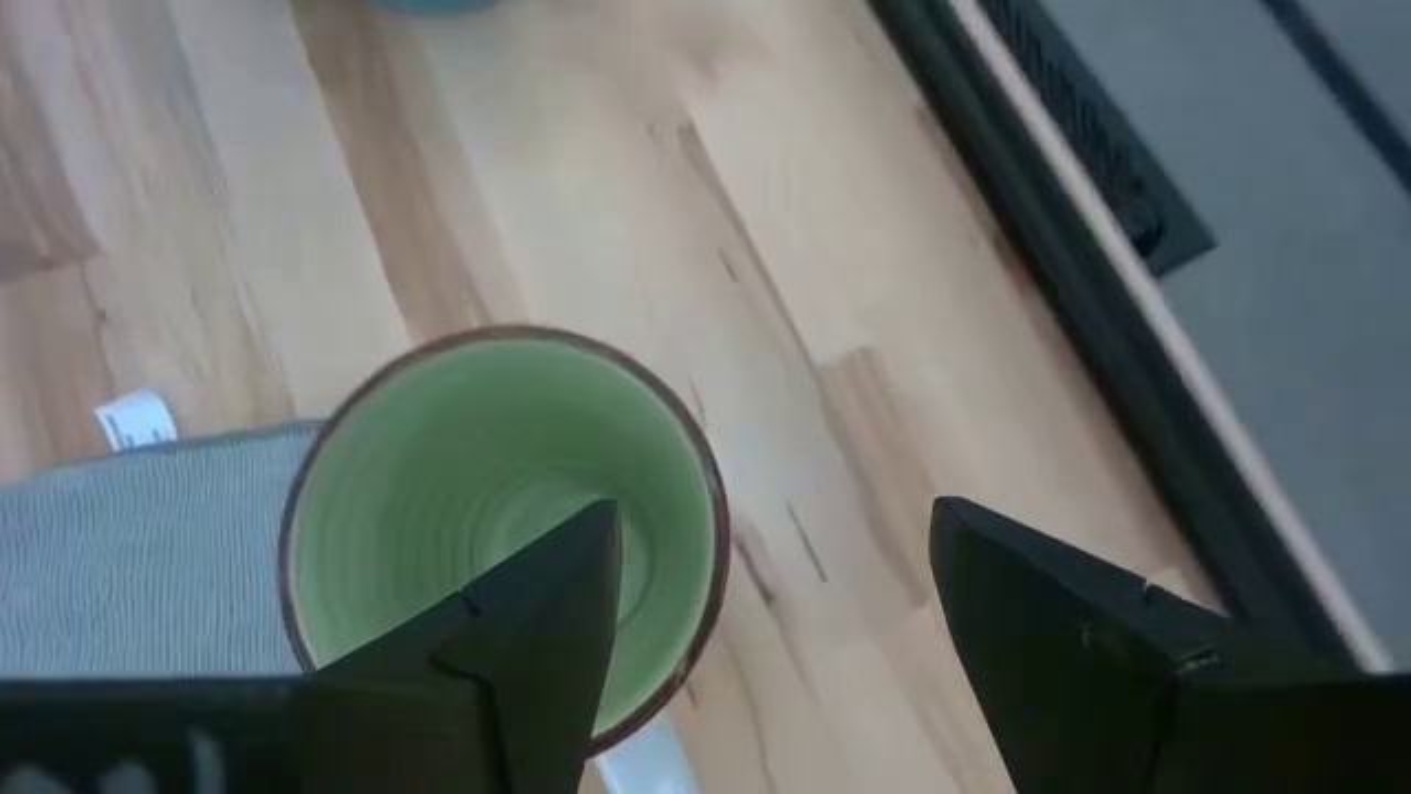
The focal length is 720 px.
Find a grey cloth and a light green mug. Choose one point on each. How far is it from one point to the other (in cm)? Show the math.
Grey cloth: pixel (139, 530), depth ≈ 22.2 cm
Light green mug: pixel (512, 426), depth ≈ 18.0 cm
Difference in the image plane ≈ 13.3 cm
Depth difference = 22.2 - 18.0 = 4.2 cm
Total distance = √(difference in the image plane² + depth difference²) = √(13.3² + 4.2²) = 13.9 cm
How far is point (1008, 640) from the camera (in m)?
0.084
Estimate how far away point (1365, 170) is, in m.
1.366
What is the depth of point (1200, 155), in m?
1.349
